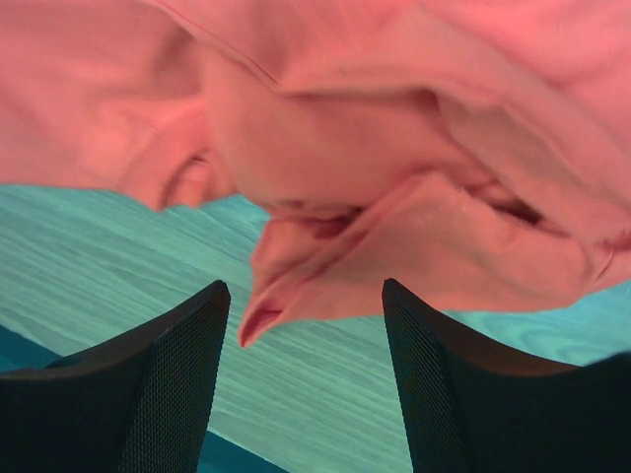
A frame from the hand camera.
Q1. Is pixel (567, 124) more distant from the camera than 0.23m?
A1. no

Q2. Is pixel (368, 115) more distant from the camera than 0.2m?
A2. no

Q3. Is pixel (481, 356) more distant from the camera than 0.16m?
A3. no

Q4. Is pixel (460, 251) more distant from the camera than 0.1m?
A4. yes

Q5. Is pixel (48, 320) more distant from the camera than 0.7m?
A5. no

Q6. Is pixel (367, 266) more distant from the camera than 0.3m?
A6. no

